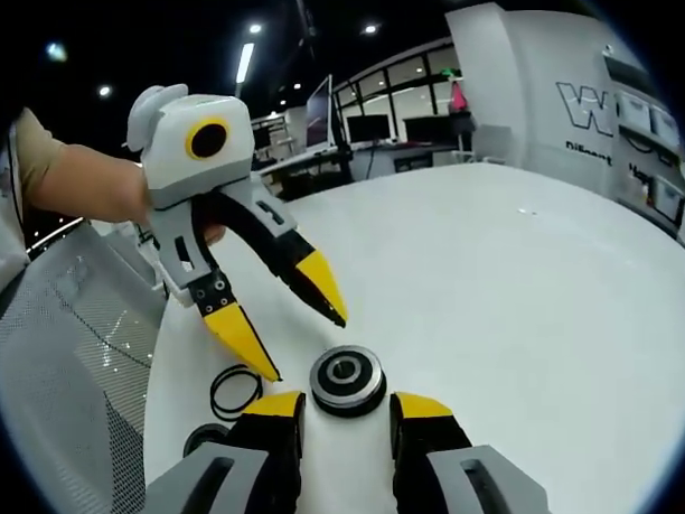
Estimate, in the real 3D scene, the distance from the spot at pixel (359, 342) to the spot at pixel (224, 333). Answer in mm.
Roughly 96 mm.

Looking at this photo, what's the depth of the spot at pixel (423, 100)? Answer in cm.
Roughly 267.1 cm.

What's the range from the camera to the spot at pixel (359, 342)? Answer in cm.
Roughly 16.4 cm.

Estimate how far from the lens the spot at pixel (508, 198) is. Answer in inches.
Roughly 15.6 in.

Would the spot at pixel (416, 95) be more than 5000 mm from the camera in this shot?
Nope.

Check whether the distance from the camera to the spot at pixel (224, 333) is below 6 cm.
Nope.

